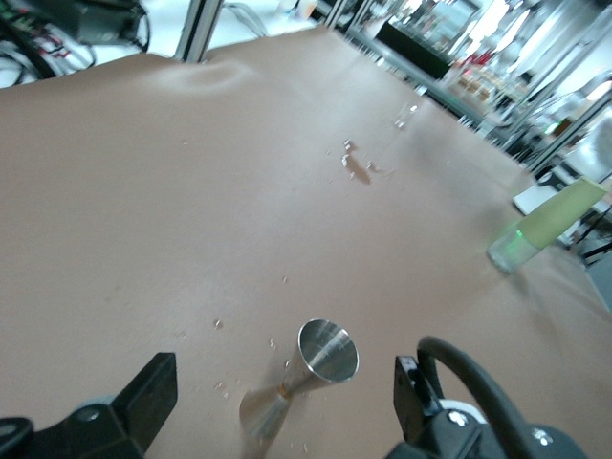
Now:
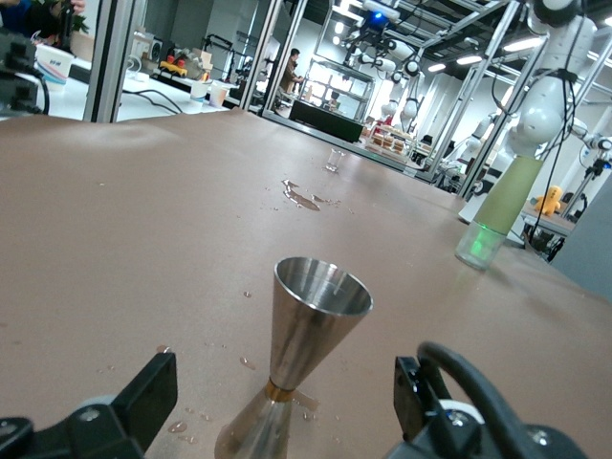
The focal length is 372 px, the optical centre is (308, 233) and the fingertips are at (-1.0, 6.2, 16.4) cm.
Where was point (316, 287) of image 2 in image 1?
[327, 342]
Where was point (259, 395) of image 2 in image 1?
[273, 388]
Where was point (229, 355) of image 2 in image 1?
[261, 333]
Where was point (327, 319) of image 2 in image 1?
[320, 380]
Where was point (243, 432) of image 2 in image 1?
[260, 404]
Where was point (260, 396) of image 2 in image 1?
[274, 388]
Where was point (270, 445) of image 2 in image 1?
[271, 422]
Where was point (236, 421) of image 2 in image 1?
[257, 393]
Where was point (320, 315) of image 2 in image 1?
[315, 376]
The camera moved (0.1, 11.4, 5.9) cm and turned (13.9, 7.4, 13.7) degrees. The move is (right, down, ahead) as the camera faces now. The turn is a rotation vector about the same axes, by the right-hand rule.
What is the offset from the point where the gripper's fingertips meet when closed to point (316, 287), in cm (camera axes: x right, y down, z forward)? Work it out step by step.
Same point in image 1: (327, 342)
Lens distortion: small
With the camera's turn undone = (327, 342) rotated by (-13.9, -7.4, -13.7) degrees = (318, 446)
Disparity in y = 446 - 287 = 159 px
Pixels from centre = 446 - 233 = 213 px
Depth = (focal length · move down - pixels from centre · move ahead) / disparity = (372 · 11.4 - 213 · 5.9) / 159 = (4240.8 - 1256.7) / 159 = 2984.1 / 159 = 18.8 cm
Right of the camera = (x - centre x) · depth / focal length = (316 - 308) · 18.8 / 372 = 0.4 cm
Down from the camera = (y - centre y) · depth / focal length = (287 - 233) · 18.8 / 372 = 2.7 cm
From the fingertips = (right, down, depth) - fingertips = (0.4, 2.7, 18.8) - (-1.0, 6.2, 16.4) = (1.4, -3.5, 2.4) cm
If I closed now, would that point be between the fingertips? no
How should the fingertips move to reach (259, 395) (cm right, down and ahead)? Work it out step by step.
Same point in image 1: (273, 388)
Lens distortion: small
With the camera's turn undone = (273, 388) rotated by (-13.9, -7.4, -13.7) degrees = (271, 523)
Disparity in y = 523 - 395 = 128 px
Pixels from centre = 523 - 233 = 290 px
Depth = (focal length · move down - pixels from centre · move ahead) / disparity = (372 · 11.4 - 290 · 5.9) / 128 = (4240.8 - 1711) / 128 = 2529.8 / 128 = 19.8 cm
Right of the camera = (x - centre x) · depth / focal length = (259 - 308) · 19.8 / 372 = -2.6 cm
Down from the camera = (y - centre y) · depth / focal length = (395 - 233) · 19.8 / 372 = 8.6 cm
From the fingertips = (right, down, depth) - fingertips = (-2.6, 8.6, 19.8) - (-1.0, 6.2, 16.4) = (-1.6, 2.4, 3.4) cm
If I closed now, would that point be between the fingertips? no
